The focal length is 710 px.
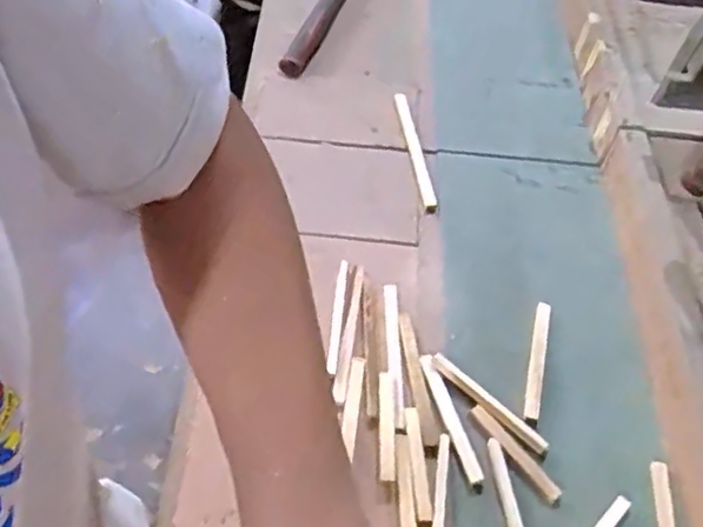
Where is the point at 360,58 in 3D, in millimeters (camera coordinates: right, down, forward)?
(13, -291, 1003)

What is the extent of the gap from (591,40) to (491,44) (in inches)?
5.69

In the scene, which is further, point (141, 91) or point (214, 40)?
point (214, 40)

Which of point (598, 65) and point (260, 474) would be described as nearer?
point (260, 474)

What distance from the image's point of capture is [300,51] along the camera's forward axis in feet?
3.277

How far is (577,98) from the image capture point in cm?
98.9

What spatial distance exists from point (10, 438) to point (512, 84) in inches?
35.45

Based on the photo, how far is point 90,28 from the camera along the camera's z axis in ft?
0.950

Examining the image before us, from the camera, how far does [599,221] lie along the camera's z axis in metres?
0.820

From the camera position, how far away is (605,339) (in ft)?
2.399

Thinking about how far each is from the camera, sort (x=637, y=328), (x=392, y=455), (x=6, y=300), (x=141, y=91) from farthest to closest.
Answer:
(x=637, y=328) → (x=392, y=455) → (x=141, y=91) → (x=6, y=300)

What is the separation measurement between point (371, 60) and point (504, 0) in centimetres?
27.1

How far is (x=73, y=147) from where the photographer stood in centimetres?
31.1

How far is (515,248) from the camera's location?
2.704ft

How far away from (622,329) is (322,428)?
1.554 ft

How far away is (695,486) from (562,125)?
0.499 meters

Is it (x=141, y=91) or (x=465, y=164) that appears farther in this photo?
(x=465, y=164)

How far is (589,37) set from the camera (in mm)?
1038

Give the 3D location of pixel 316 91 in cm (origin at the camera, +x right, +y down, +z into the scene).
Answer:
(-4.9, -24.0, 98.6)

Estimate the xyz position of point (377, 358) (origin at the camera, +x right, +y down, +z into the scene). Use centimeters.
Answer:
(2.6, 9.4, 70.3)

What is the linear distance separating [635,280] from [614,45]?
0.419 meters

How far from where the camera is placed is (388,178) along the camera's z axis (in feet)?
2.883

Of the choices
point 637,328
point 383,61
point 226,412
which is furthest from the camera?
point 383,61
